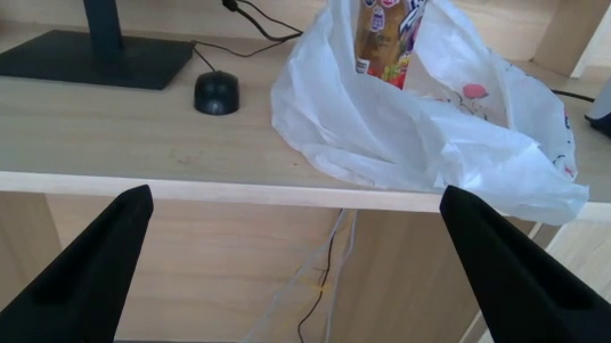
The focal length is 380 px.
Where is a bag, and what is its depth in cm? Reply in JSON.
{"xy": [444, 131], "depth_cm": 22.3}
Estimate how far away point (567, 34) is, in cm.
65.3
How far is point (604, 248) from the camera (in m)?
0.36
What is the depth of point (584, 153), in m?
0.41
